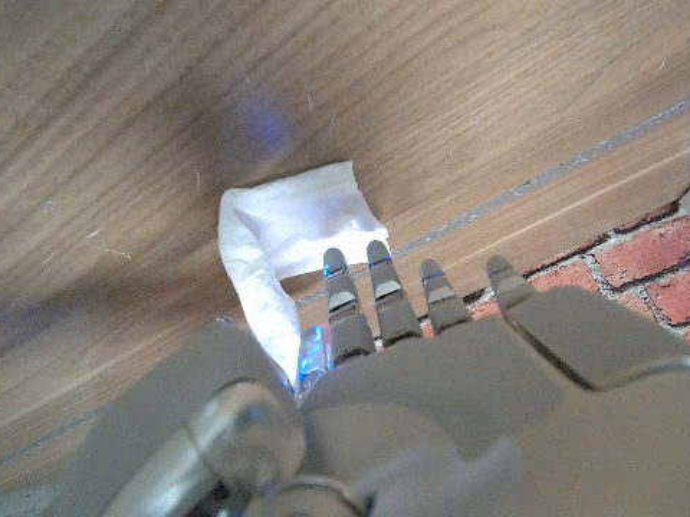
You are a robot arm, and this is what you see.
> Give me the depth of the tissue near column 291, row 237.
18.1 cm
> Give me the depth of pixel column 23, row 355.
26.3 cm
> Give me the depth of pixel column 686, row 28.
17.3 cm
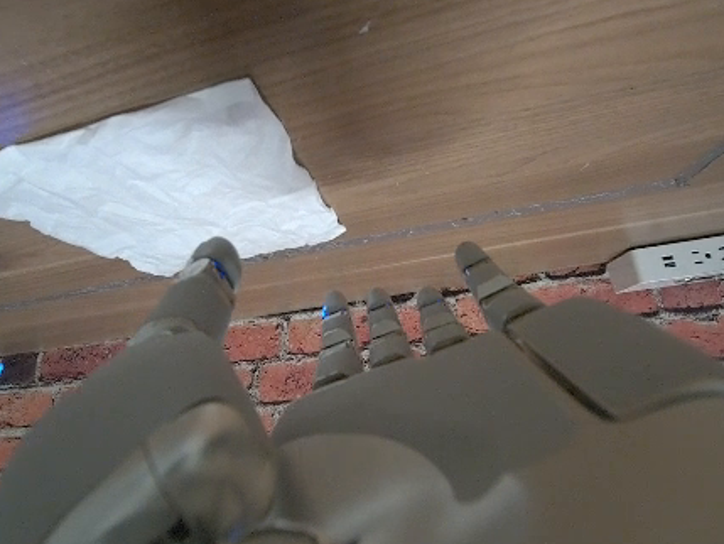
> Give me the depth of the tissue near column 142, row 183.
22.7 cm
> Give me the depth of pixel column 682, row 310.
57.4 cm
> Give me the depth of pixel column 660, row 310.
57.8 cm
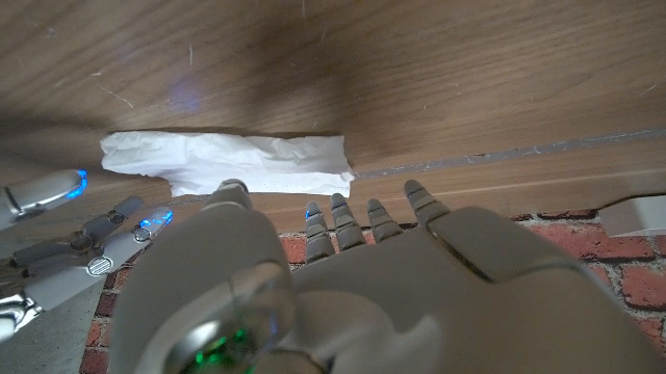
> Give me the depth of pixel column 572, row 206.
38.7 cm
> Give me the depth of pixel column 449, row 184.
29.7 cm
> Give me the depth of pixel column 367, row 44.
12.2 cm
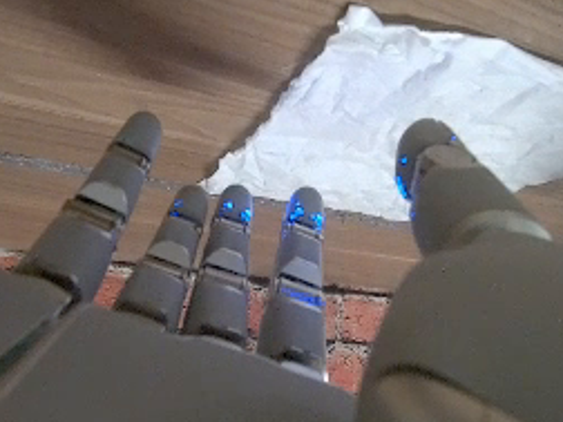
> Give me the depth of the tissue near column 468, row 103.
23.9 cm
> Give me the depth of pixel column 208, row 83.
22.5 cm
> Give me the depth of pixel column 371, row 132.
26.5 cm
